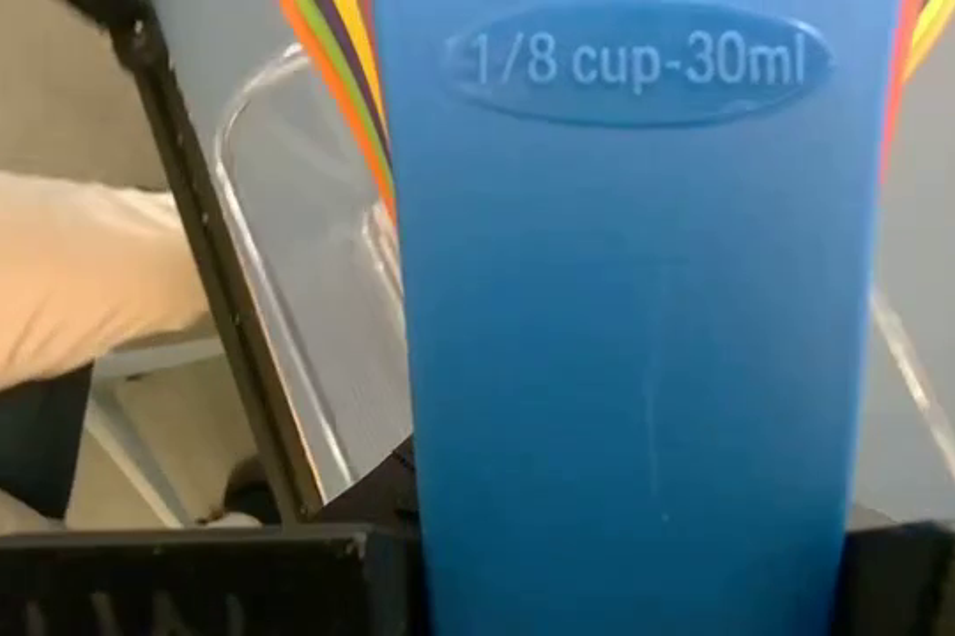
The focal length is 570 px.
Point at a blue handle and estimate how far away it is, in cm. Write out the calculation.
Location: (635, 301)
Opposite edges: (407, 318), (865, 318)
Apparent span = 865 - 407 = 458 px
Actual span ≈ 4.3 cm
Distance from the camera = focal length · actual span / apparent span = 570 · 4.3 / 458 = 5.4 cm
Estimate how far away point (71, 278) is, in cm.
28.4
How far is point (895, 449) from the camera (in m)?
0.267
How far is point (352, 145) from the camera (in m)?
0.271
